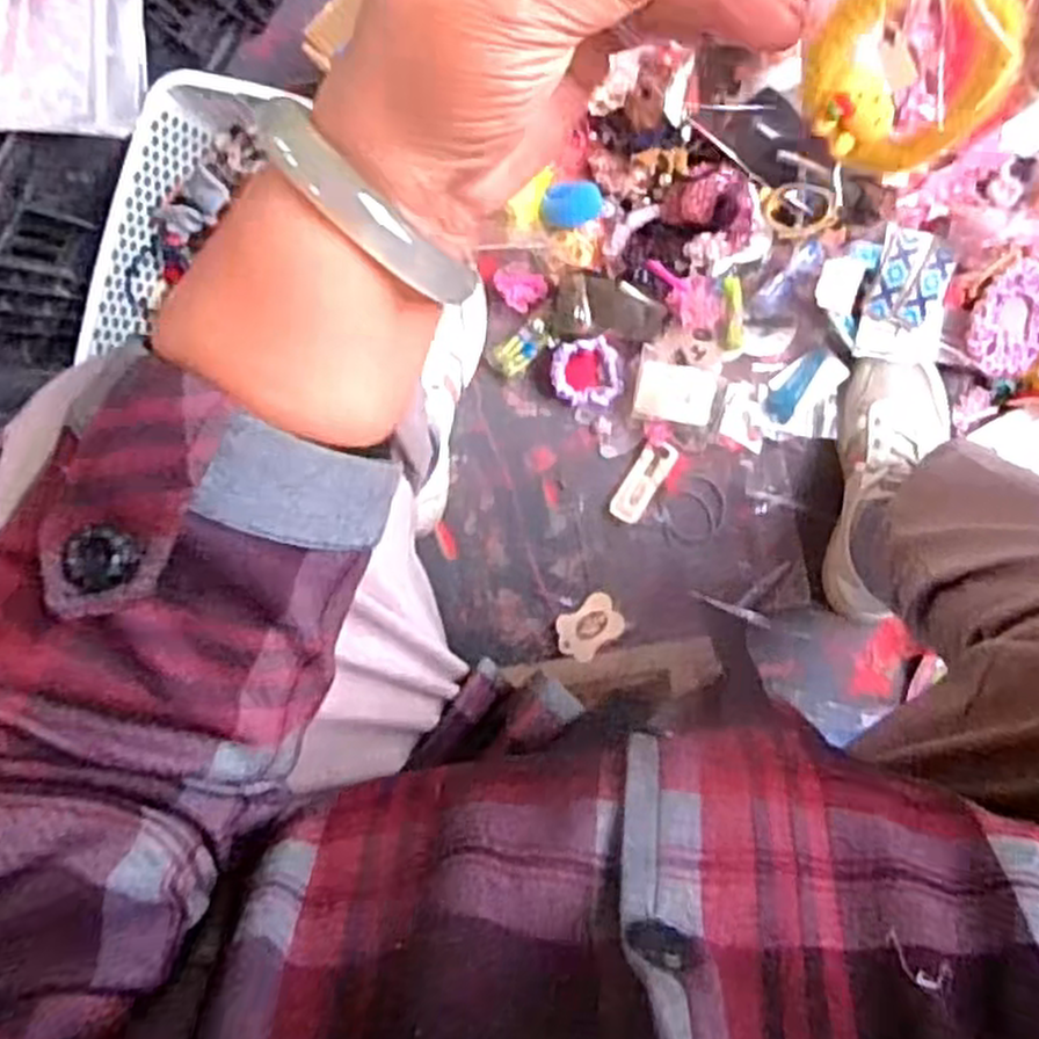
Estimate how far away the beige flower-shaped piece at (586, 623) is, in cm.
78.6
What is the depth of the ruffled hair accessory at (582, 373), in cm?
77.5
